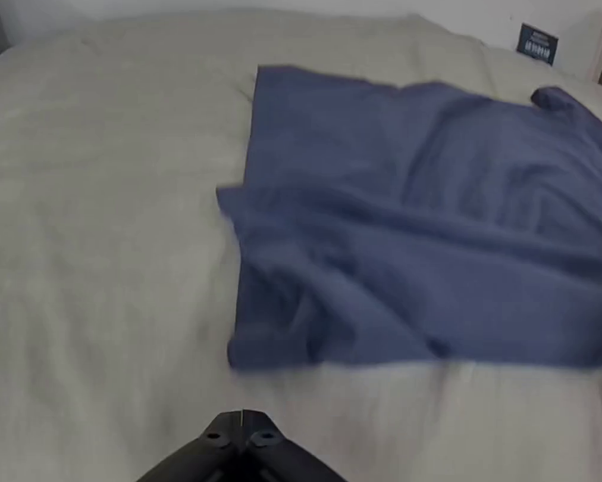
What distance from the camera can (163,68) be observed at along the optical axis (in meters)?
0.398

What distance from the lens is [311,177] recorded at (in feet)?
0.826

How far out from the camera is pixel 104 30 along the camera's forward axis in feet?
2.060

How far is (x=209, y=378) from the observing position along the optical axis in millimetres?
148

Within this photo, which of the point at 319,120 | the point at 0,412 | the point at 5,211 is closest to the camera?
the point at 0,412

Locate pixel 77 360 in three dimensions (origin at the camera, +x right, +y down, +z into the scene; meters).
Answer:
(-0.115, 0.062, 0.142)

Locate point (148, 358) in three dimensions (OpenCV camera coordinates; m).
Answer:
(-0.075, 0.059, 0.149)

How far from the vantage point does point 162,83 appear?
36.1 cm

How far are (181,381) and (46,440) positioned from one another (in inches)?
3.06

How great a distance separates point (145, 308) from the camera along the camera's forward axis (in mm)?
168

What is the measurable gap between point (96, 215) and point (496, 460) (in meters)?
0.290

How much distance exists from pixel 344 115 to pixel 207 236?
0.650 feet

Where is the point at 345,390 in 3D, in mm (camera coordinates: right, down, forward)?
(23, 71, 152)

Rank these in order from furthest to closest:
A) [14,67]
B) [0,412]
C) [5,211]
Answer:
[14,67] → [5,211] → [0,412]

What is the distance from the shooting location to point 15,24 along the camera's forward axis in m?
0.773

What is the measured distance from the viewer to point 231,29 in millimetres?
580

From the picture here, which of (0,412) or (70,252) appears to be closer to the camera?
(0,412)

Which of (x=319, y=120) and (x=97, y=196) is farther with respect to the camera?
(x=319, y=120)

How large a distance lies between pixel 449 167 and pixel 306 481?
28.5 centimetres

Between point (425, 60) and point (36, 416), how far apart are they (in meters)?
0.669

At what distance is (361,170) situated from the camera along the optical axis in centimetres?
26.5

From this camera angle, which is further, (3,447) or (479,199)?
(479,199)

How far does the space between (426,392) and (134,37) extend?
0.732 meters
